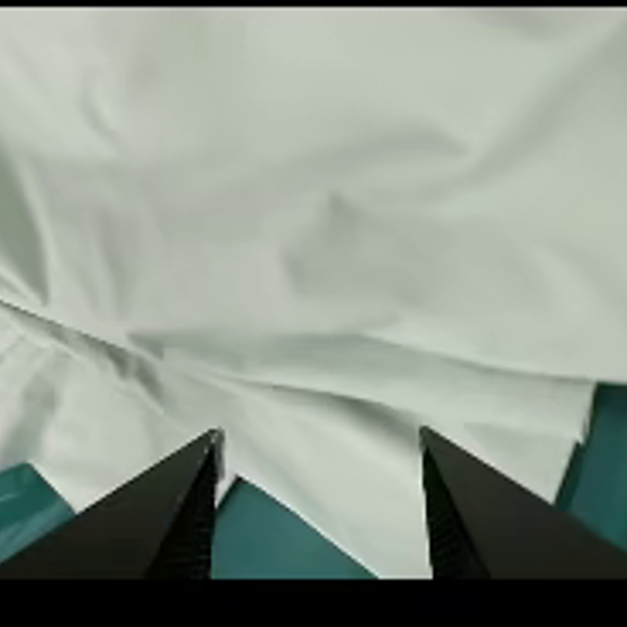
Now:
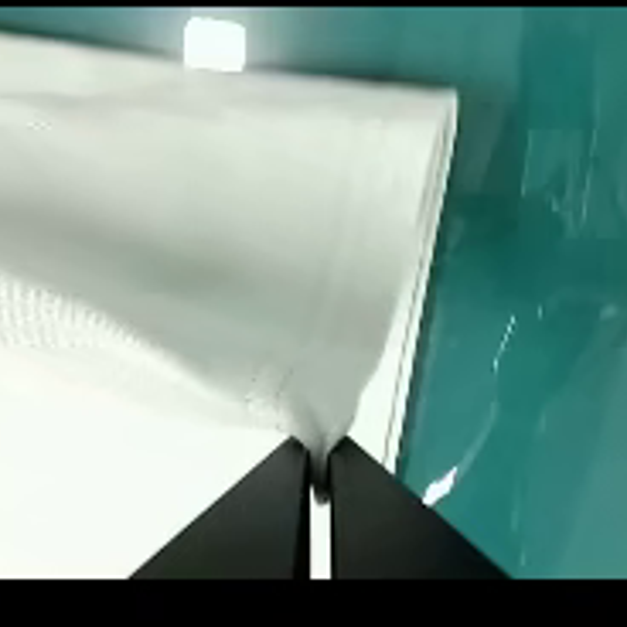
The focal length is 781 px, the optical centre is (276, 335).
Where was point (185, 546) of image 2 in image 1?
on the gripper
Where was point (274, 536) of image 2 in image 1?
on the gripper
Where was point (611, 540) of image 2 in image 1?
out of view
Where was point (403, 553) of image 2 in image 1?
on the gripper
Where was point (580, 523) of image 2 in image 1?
out of view
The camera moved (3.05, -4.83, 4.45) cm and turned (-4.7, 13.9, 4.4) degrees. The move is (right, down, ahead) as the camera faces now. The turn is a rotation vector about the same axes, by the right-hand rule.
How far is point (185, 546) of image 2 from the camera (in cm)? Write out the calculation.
In image 1: it moves with the camera, so can't triangulate
Estimated depth ≈ 11.1 cm
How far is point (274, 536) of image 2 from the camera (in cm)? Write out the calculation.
In image 1: it moves with the camera, so can't triangulate
Estimated depth ≈ 11.5 cm
